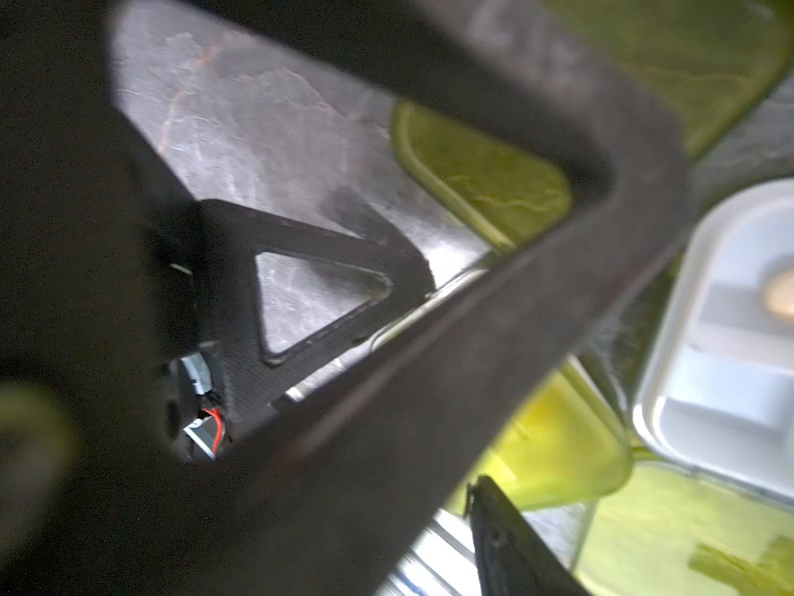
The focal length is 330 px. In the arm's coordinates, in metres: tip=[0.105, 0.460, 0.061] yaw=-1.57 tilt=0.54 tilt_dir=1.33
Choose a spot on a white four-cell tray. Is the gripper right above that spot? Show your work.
White four-cell tray: at (758, 390)
Going straight down, the gripper lands at: (445, 395)
Error right in the image ≈ 0.078 m
Error up in the image ≈ 0.035 m
Image right, in the arm's axes = (cos(yaw), sin(yaw)) = (cos(-1.57), sin(-1.57)) = (0.001, -1.000)
Image up, in the arm's axes = (-sin(yaw), cos(yaw)) = (1.000, 0.001)
Move = error right · image right + error up · image up = 0.078 · (0.001, -1.000) + 0.035 · (1.000, 0.001) = (0.035, -0.078) m
Goal = tip + move = (0.105, 0.460) + (0.035, -0.078) = (0.140, 0.382) m
Distance to move = √(0.035² + (-0.078)²) = 0.085 m
Lined up (within 0.02 m)? 0.085 ≥ 0.02, so no
